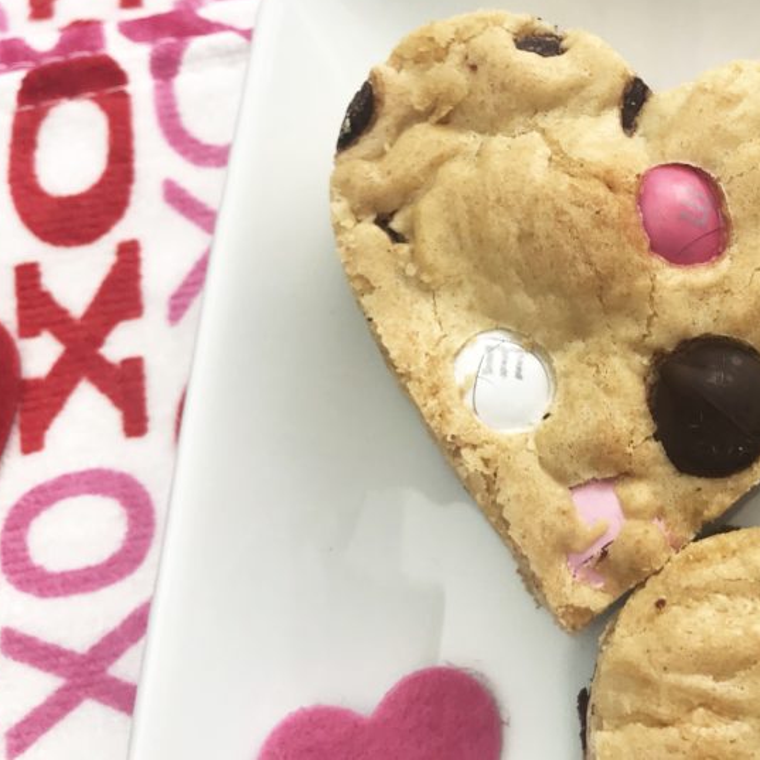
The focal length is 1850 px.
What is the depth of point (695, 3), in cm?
24.5
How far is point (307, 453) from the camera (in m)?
0.234
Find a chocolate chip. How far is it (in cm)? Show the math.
Location: (714, 405)
Opposite edges: (706, 336), (722, 476)
Span in the image = sqrt((722 - 706)**2 + (476 - 336)**2) = 141 px
Actual span ~ 1.6 cm
Distance = focal length * actual span / span in the image = 1850 * 1.6 / 141 = 21.0 cm
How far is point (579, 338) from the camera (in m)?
0.220
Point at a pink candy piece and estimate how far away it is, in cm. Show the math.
Location: (593, 515)
Opposite edges: (588, 583), (602, 480)
Span in the image = sqrt((602 - 588)**2 + (583 - 480)**2) = 104 px
Actual span ~ 1.2 cm
Distance = focal length * actual span / span in the image = 1850 * 1.2 / 104 = 21.3 cm
